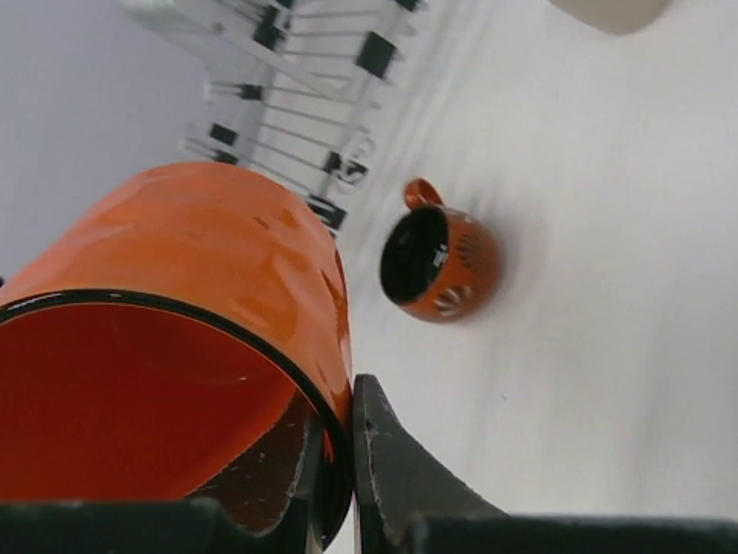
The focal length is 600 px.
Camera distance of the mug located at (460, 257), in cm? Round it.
39 centimeters.
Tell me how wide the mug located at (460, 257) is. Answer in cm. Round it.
9 centimeters.
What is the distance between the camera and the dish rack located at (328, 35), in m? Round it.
0.76 meters.
